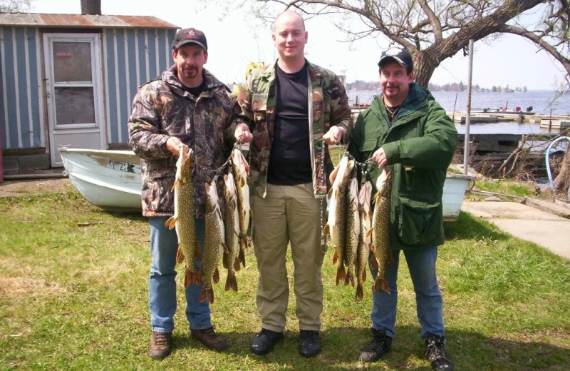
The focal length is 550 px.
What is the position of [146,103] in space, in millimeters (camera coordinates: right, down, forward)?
(-1046, -621, 4172)

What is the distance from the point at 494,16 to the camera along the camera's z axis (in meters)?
12.4

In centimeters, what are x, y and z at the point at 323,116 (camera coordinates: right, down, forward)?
(30, -53, 428)

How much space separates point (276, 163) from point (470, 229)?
477 centimetres

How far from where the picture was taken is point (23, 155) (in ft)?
36.6

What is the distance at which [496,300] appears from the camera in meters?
5.67

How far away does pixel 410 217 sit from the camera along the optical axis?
4043 millimetres

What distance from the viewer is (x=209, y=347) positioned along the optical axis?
4562mm

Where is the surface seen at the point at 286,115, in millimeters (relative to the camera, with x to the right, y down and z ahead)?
(14, -541, 4262)

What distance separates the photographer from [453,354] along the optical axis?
15.0ft

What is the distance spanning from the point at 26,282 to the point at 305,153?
11.4 ft

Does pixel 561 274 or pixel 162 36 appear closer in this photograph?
pixel 561 274

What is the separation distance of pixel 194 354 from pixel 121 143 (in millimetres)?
8145

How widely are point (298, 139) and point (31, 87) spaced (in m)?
8.66

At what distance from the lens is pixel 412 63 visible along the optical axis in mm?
4164

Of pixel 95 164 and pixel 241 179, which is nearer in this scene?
pixel 241 179

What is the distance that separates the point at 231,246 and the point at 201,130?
913 millimetres

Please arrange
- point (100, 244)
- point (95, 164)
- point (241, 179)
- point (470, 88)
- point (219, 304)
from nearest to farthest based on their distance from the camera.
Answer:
point (241, 179) → point (219, 304) → point (100, 244) → point (95, 164) → point (470, 88)

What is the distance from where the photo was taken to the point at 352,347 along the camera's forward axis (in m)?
4.68

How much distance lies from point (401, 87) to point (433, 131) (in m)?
0.43

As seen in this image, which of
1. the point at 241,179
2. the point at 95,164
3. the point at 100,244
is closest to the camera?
the point at 241,179

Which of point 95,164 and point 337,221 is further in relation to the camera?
point 95,164

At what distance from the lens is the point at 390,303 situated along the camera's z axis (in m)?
4.50
